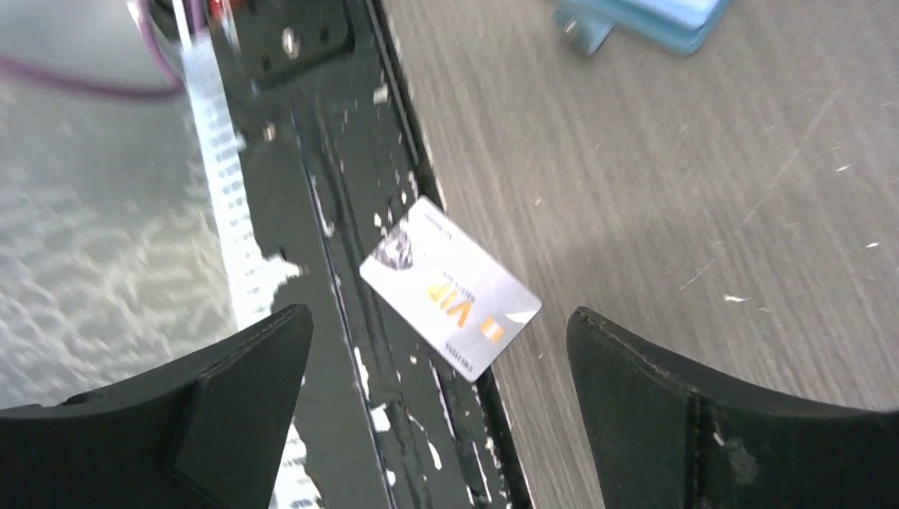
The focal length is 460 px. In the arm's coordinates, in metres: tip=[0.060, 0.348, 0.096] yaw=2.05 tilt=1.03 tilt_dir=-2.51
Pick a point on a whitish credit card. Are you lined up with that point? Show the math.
Whitish credit card: pixel (441, 281)
Where the gripper would land if lowered vertically: (480, 318)
Gap right in the picture ~ -0.020 m
Gap up in the picture ~ 0.020 m
Picture right, in the arm's axes = (cos(yaw), sin(yaw)) = (cos(2.05), sin(2.05)) = (-0.461, 0.887)
Picture up, in the arm's axes = (-sin(yaw), cos(yaw)) = (-0.887, -0.461)
Move = gap right * picture right + gap up * picture up = -0.020 * (-0.461, 0.887) + 0.020 * (-0.887, -0.461) = (-0.009, -0.027) m
Target = tip + move = (0.060, 0.348) + (-0.009, -0.027) = (0.051, 0.321) m
Length of the move = sqrt((-0.009)**2 + (-0.027)**2) = 0.028 m
Lined up (within 0.02 m)? 0.028 >= 0.02, so no
